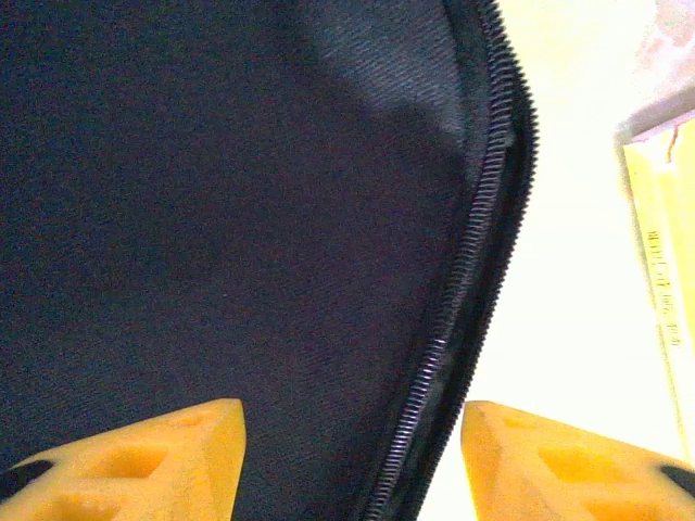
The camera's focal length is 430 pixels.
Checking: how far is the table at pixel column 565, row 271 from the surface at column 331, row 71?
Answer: 12.7 cm
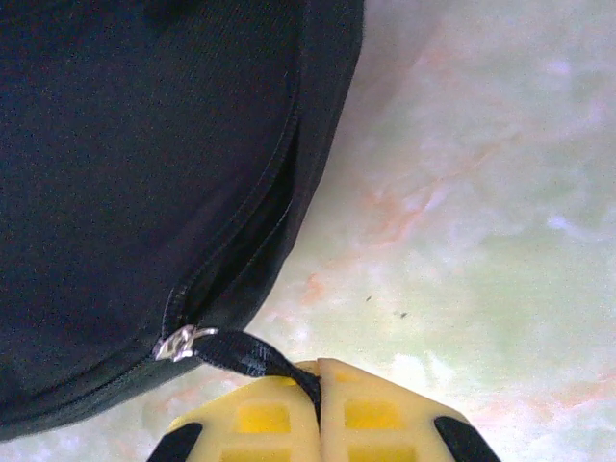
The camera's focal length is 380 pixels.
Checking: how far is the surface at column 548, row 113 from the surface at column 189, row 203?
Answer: 16.7 cm
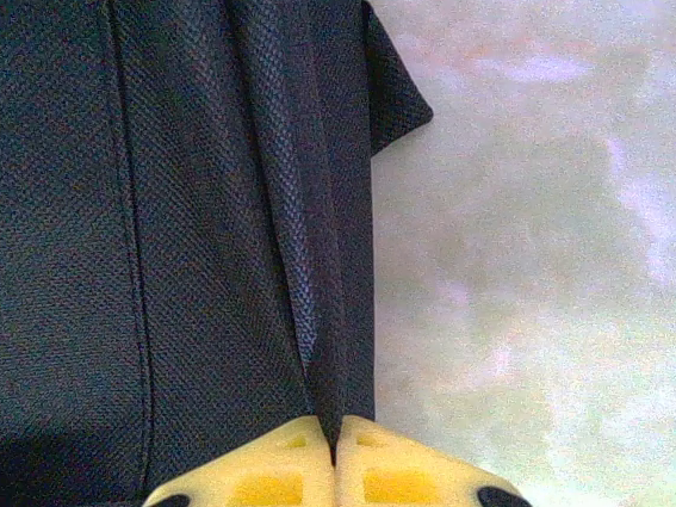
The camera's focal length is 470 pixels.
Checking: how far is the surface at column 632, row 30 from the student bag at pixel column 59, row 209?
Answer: 17.0 cm
